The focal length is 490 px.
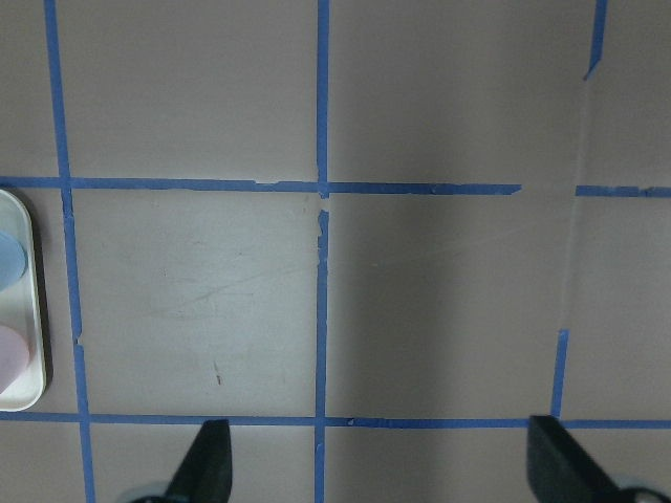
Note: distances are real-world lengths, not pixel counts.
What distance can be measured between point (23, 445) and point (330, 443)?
0.32 metres

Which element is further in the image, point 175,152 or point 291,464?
point 291,464

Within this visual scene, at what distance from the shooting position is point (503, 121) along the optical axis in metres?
0.45

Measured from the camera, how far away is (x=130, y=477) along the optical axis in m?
0.51

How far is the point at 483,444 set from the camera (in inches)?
20.02

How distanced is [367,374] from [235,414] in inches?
5.61

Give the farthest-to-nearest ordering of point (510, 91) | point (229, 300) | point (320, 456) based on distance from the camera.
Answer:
point (320, 456), point (229, 300), point (510, 91)

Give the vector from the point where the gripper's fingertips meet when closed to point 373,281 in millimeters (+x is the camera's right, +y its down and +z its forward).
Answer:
(22, -30, 315)

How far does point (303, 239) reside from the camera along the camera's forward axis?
0.47 metres

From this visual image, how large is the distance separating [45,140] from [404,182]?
335mm

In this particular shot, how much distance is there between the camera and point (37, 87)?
0.44 metres

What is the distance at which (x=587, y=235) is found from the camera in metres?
0.47

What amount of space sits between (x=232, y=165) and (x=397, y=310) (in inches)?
8.35

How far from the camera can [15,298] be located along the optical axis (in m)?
0.47

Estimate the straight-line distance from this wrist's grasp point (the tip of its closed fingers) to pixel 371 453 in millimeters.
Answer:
382

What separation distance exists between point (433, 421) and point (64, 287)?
394 mm

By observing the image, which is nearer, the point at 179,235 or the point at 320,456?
the point at 179,235

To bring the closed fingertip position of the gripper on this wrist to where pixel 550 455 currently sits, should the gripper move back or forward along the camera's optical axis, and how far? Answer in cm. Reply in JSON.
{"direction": "back", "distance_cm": 3.1}

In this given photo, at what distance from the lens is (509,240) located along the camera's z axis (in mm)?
468

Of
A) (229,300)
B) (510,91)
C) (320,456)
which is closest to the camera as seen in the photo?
(510,91)

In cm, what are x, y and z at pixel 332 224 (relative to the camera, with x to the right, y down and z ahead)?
(-0.5, -2.7, 46.5)

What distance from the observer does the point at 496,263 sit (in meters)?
0.47

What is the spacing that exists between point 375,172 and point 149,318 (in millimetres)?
264

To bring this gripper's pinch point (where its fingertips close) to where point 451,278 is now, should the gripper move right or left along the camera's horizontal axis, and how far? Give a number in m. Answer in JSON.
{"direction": "right", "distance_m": 0.098}

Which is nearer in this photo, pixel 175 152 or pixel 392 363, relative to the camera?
pixel 175 152

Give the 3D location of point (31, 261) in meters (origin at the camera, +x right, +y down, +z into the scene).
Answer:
(-0.292, 0.008, 0.462)

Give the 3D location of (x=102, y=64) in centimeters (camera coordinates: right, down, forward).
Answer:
(-21.3, -17.0, 43.7)
